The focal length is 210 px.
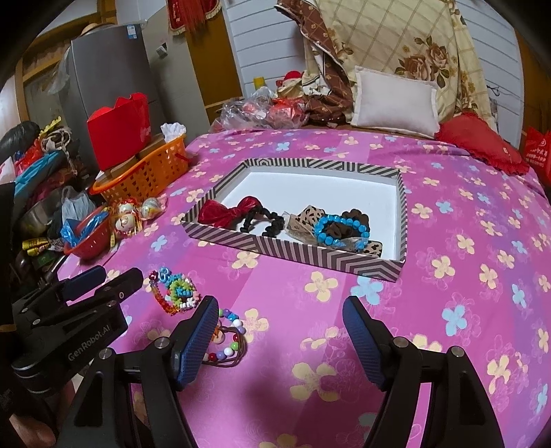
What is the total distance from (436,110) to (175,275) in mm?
1124

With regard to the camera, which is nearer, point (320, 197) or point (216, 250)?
point (216, 250)

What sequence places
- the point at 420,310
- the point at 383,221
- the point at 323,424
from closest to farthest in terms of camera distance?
the point at 323,424 → the point at 420,310 → the point at 383,221

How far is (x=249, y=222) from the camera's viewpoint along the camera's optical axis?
0.314 m

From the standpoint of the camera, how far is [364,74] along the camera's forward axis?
0.715 m

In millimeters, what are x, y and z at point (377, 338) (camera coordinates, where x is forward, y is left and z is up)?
(74, -41, -38)

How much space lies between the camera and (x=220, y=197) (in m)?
0.396

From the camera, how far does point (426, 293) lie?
19.4cm

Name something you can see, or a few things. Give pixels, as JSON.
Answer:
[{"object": "smaller beaded hair tie", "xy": [226, 344]}]

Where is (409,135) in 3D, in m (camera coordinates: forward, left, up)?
(0.663, -0.540, 0.446)

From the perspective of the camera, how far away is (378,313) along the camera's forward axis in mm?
195

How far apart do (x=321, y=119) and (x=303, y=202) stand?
0.671m

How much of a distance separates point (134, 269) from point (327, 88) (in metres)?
1.032

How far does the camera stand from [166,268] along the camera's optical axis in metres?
0.286

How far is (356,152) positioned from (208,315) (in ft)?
1.589

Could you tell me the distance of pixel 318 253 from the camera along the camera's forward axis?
0.759 feet

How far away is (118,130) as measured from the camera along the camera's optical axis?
1.186 feet
